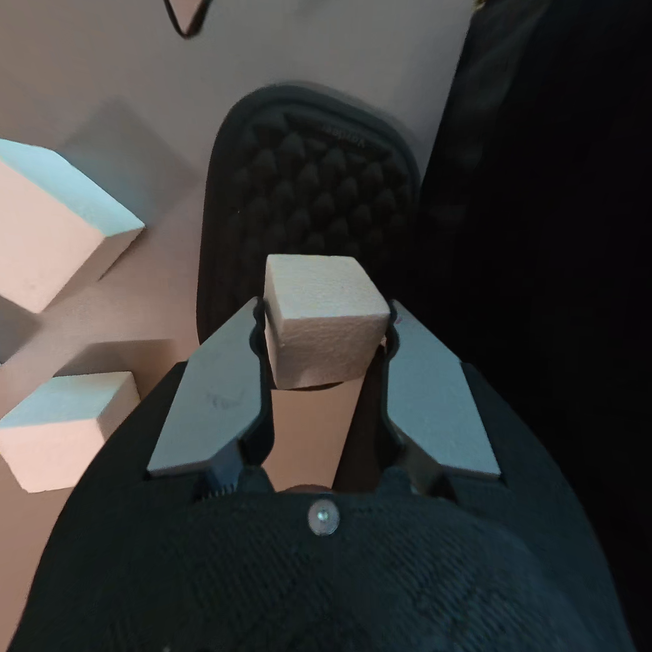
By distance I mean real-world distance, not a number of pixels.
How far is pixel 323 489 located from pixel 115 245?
0.920 feet

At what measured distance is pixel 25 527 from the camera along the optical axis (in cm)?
22.9

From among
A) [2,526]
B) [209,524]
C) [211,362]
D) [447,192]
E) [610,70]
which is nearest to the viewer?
[209,524]

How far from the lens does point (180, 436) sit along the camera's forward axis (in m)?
0.07

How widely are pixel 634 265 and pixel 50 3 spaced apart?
26.4 centimetres

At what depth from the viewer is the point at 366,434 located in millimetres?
263

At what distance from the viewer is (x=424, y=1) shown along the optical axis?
14.2 cm

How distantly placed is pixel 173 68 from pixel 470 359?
233 millimetres

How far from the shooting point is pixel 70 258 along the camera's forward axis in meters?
0.12

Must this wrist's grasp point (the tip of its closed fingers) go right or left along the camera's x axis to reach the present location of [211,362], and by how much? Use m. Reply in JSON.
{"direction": "left", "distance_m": 0.038}

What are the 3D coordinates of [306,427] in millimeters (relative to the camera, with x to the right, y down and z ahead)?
(-18, 93, 250)

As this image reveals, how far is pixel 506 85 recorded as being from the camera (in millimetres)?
147

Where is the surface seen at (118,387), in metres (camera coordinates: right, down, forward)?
(-0.133, 0.039, 0.175)

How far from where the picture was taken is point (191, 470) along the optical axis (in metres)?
0.06

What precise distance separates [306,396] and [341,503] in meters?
0.19

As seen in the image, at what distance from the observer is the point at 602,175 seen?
0.12 meters

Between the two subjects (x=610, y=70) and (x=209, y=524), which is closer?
(x=209, y=524)

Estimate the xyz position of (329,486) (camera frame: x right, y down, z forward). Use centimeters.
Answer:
(0.3, 17.1, 29.2)

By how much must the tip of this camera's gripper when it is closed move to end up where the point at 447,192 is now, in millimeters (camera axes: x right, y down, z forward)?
(81, -74, 29)

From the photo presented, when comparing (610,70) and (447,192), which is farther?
(447,192)

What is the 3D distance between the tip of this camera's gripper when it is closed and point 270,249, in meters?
0.04

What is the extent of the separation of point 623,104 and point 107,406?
0.953ft

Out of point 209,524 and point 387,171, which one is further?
point 387,171

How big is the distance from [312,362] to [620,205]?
5.56 inches

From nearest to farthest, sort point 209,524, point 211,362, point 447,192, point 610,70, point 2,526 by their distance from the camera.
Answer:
point 209,524 < point 211,362 < point 610,70 < point 447,192 < point 2,526

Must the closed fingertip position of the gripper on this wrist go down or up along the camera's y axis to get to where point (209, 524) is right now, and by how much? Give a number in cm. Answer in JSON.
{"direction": "down", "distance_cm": 5.0}

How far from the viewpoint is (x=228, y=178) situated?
142 mm
